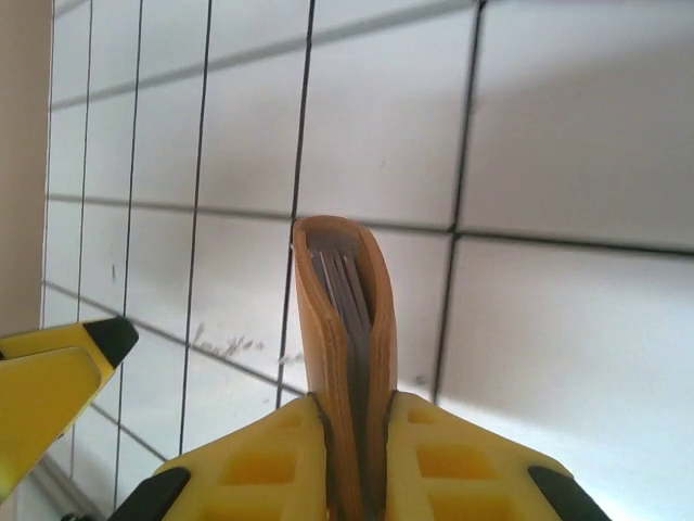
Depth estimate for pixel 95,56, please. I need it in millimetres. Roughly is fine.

409 millimetres

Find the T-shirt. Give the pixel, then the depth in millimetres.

The camera can't see the T-shirt from here.

